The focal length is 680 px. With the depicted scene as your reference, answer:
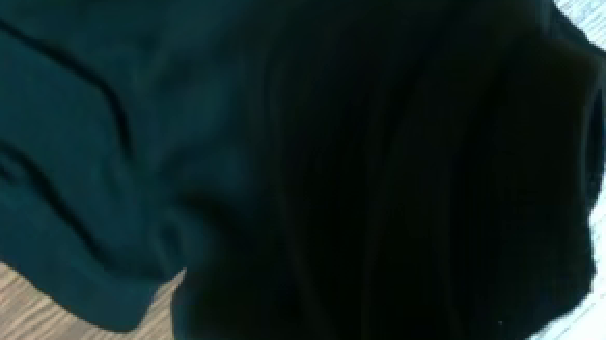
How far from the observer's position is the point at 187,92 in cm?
30.7

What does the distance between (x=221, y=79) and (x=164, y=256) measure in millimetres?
91

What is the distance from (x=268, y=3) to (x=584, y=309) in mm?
214

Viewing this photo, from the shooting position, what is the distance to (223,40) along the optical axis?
11.67 inches

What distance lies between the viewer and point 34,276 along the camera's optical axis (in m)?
0.342

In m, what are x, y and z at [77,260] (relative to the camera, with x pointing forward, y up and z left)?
(0.332, -0.042, 0.102)

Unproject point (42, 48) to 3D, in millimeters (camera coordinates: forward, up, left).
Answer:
(304, 52, 109)

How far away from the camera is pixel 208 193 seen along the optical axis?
32.3cm

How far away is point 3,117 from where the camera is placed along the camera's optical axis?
315mm

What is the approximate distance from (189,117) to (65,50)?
5.8 cm

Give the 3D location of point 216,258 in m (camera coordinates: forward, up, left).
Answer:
(0.331, -0.042, 0.039)

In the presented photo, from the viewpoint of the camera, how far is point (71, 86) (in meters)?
0.309

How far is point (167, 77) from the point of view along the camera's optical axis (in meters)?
0.305

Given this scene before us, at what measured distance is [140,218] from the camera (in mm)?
329

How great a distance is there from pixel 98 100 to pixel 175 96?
3.3 cm

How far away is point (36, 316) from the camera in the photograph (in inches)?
14.56
